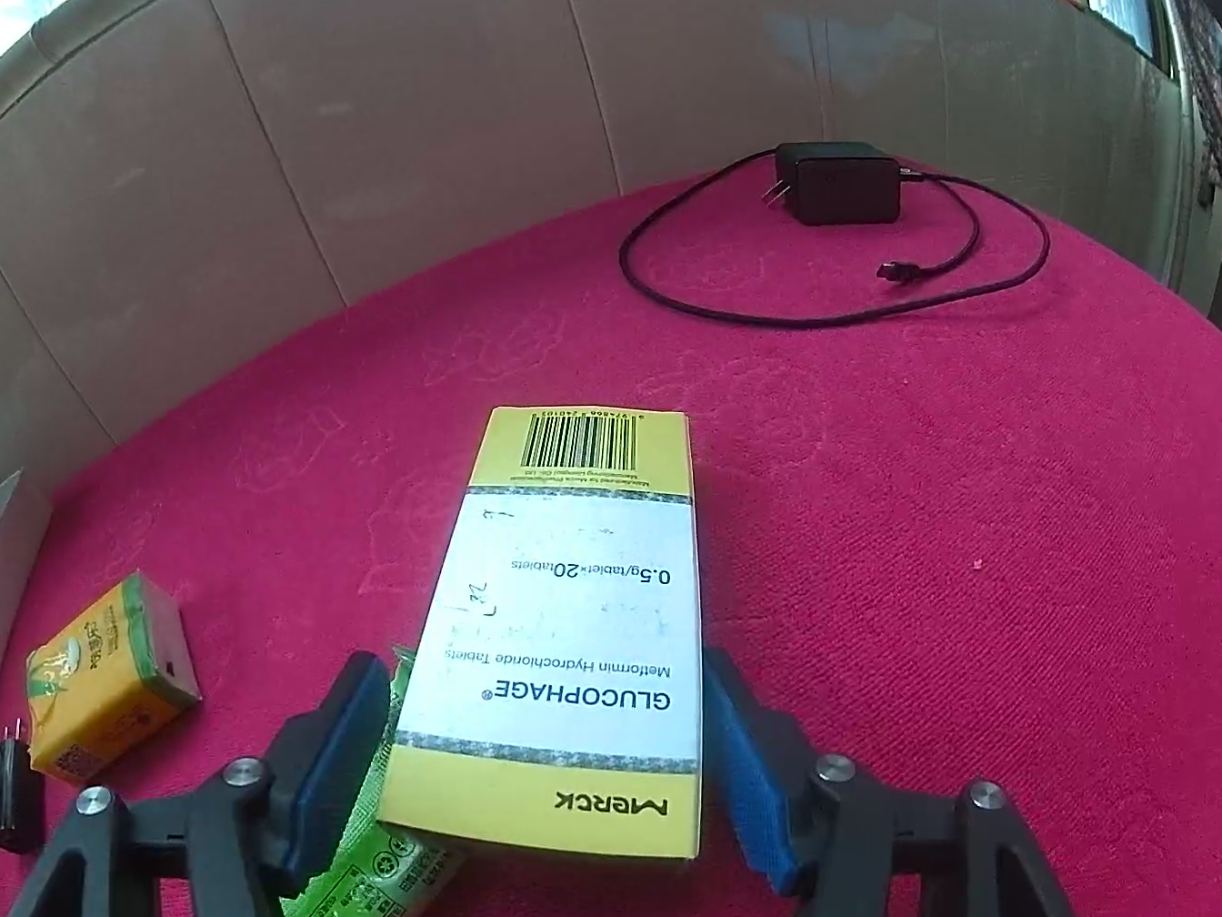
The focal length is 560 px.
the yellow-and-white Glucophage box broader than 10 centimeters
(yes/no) No
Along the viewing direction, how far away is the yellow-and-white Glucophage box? I'd estimate 10.5 centimeters.
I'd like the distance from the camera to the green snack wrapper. It's roughly 9.5 centimeters from the lens.
